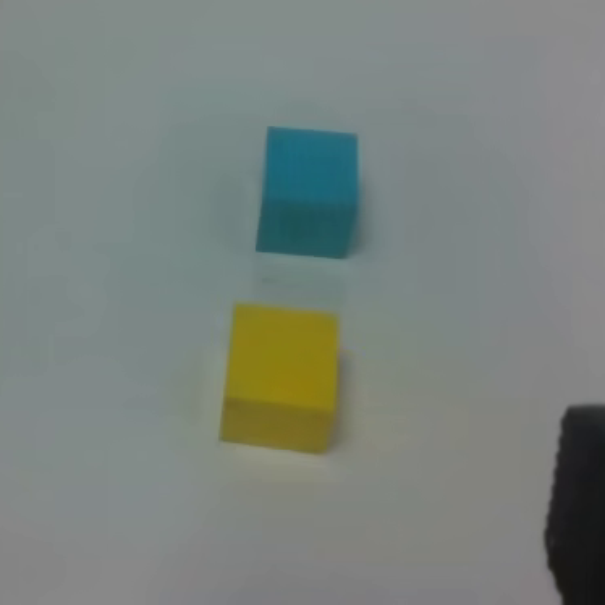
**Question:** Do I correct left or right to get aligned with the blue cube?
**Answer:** right

